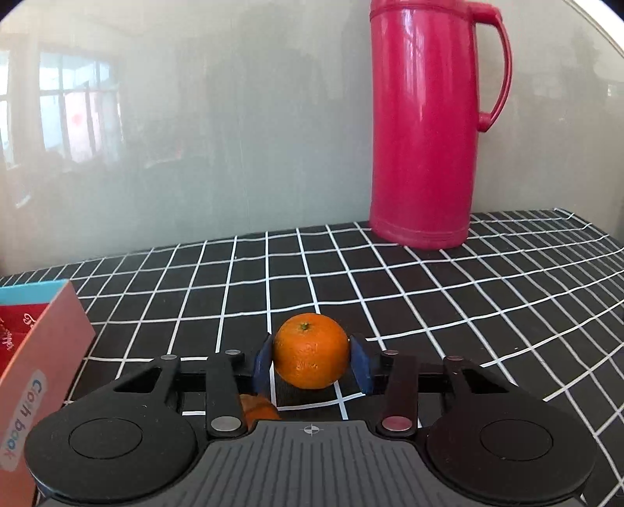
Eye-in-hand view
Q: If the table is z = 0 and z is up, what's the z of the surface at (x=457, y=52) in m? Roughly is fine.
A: 0.22
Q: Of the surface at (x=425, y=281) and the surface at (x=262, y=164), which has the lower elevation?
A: surface at (x=425, y=281)
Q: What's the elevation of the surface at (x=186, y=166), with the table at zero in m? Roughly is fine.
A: 0.09
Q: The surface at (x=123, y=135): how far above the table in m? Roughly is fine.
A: 0.16
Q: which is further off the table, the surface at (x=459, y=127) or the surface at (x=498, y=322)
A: surface at (x=459, y=127)
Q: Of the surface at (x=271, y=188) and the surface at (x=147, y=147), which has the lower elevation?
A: surface at (x=271, y=188)
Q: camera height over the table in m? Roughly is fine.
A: 0.15
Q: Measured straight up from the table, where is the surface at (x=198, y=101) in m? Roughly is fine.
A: 0.18
